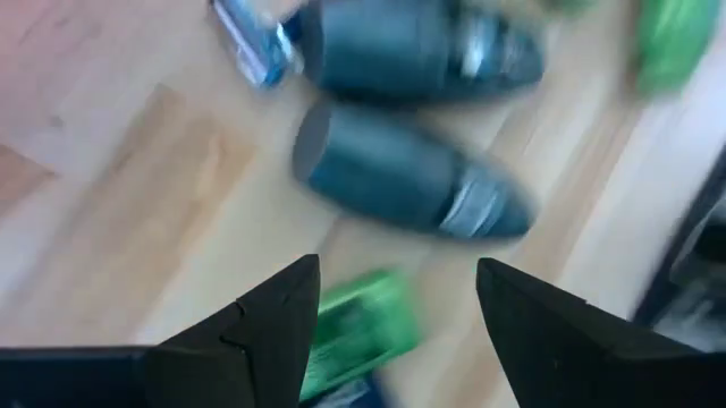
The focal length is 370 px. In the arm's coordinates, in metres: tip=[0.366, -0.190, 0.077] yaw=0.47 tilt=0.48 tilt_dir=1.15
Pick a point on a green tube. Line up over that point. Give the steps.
Green tube: pixel (676, 30)
Spot straight below the gripper: (337, 243)
Gap right in the image ≈ 0.163 m
Gap up in the image ≈ 0.103 m
Image right, in the arm's axes = (cos(yaw), sin(yaw)) = (cos(0.47), sin(0.47)) = (0.892, 0.453)
Image up, in the arm's axes = (-sin(yaw), cos(yaw)) = (-0.453, 0.892)
Move = gap right * image right + gap up * image up = 0.163 * (0.892, 0.453) + 0.103 * (-0.453, 0.892) = (0.099, 0.166) m
New position = tip + move = (0.366, -0.190) + (0.099, 0.166) = (0.465, -0.024) m
Length of the move = sqrt(0.099^2 + 0.166^2) = 0.193 m
Lined up already (within 0.02 m)? 0.193 >= 0.02, so no
